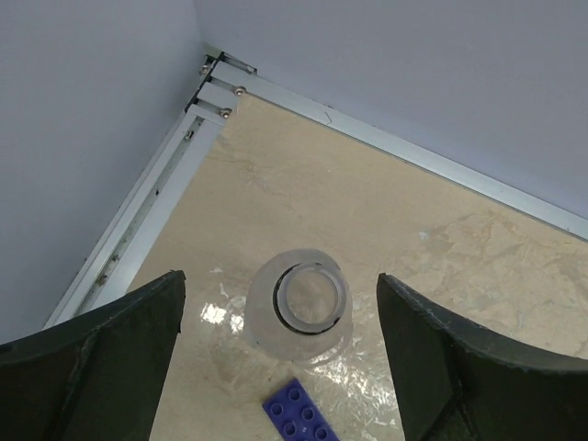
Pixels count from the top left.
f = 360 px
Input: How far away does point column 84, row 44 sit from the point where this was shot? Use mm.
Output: It's roughly 224 mm from the lens.
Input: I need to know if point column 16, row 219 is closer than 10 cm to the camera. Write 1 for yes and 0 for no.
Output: 0
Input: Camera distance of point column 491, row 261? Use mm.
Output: The camera is 320 mm from point column 491, row 261.
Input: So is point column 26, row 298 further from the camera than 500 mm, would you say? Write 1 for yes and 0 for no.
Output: 0
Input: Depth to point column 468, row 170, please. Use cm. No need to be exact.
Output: Approximately 35 cm.
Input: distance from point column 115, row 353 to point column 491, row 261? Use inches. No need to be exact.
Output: ~12 in
